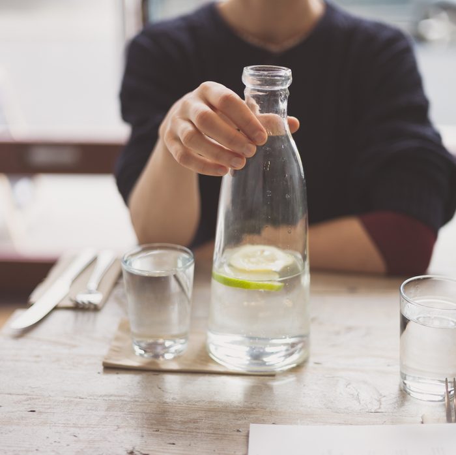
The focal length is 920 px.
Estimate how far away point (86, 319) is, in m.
0.87
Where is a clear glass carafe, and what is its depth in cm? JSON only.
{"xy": [262, 243], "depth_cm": 78.2}
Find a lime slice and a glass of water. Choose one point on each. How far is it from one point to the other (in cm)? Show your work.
Lime slice: at (247, 282), depth ≈ 76.6 cm
Glass of water: at (158, 298), depth ≈ 79.1 cm
Offset in the image plane ≈ 7.7 cm
Depth offset = 79.1 - 76.6 = 2.5 cm
Straight-line distance = sqrt(offset in the image plane^2 + depth offset^2) = sqrt(7.7^2 + 2.5^2) = 8.1 cm
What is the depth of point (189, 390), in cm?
76.2
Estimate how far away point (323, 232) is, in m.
1.05
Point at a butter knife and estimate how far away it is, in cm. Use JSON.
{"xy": [54, 292], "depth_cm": 91.5}
